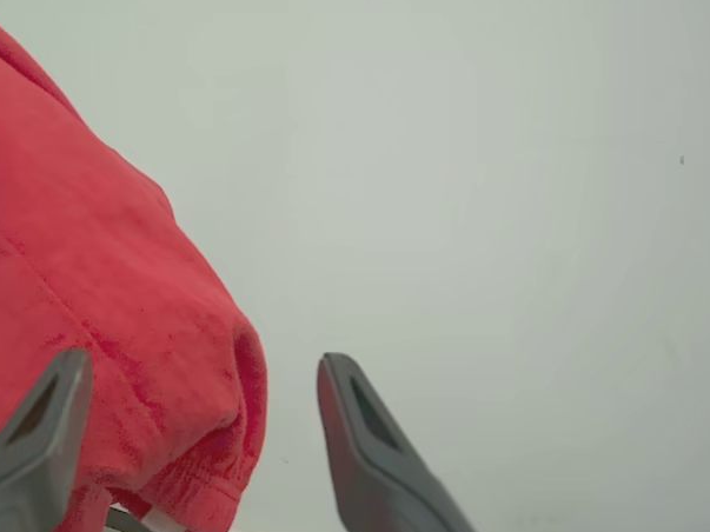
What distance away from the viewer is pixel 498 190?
0.62 m

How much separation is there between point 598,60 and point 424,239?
8.38 inches

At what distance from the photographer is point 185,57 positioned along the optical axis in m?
0.65

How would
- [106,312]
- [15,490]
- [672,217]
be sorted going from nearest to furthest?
[15,490] → [106,312] → [672,217]

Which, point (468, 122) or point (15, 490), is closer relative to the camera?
point (15, 490)

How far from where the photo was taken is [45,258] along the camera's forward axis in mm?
117

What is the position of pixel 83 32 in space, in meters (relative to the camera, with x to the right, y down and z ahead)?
(-0.328, -0.288, 0.670)

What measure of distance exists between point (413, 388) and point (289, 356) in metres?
0.15

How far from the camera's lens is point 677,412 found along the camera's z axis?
623mm

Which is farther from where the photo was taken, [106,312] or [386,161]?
[386,161]

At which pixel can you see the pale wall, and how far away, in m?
[578,157], 0.601 m

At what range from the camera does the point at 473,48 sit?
60.1 cm

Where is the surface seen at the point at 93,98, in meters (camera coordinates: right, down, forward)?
(-0.323, -0.213, 0.682)

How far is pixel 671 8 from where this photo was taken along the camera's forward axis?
56.8cm

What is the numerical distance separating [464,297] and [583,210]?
13.3 cm

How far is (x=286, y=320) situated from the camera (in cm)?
68.6

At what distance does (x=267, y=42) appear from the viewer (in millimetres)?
635

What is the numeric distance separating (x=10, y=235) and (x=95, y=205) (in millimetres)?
21
